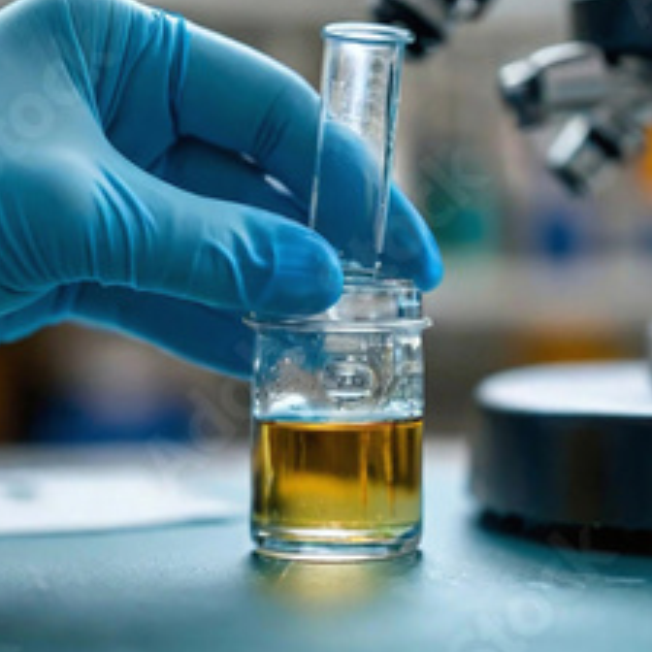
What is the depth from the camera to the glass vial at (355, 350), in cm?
29.4
